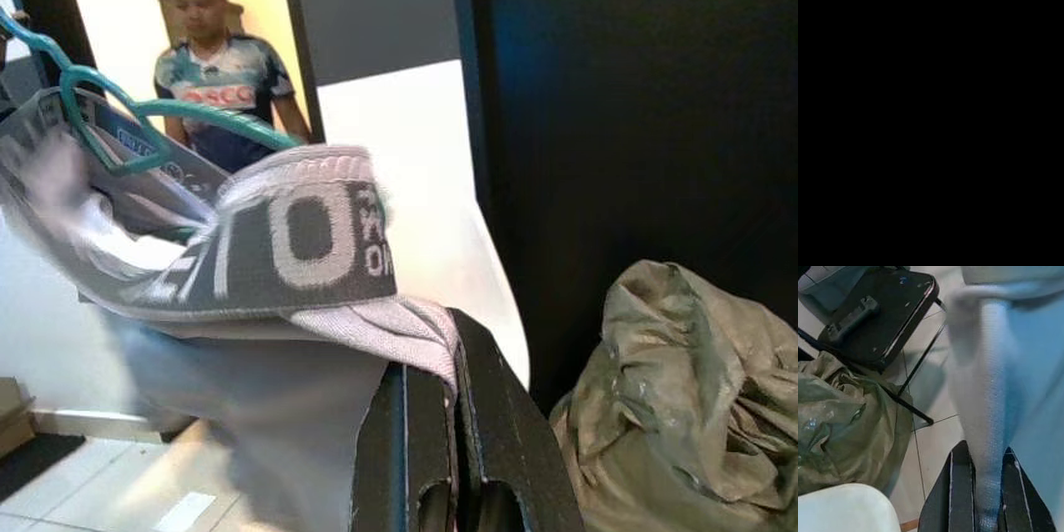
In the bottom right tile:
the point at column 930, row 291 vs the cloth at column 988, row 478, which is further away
the point at column 930, row 291

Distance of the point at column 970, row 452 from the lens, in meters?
0.084 m

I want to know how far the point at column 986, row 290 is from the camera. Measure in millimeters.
88 mm

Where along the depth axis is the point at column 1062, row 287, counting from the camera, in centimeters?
9.8 cm

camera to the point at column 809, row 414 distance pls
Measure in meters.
0.897 m

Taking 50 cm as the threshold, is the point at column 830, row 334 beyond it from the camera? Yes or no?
yes

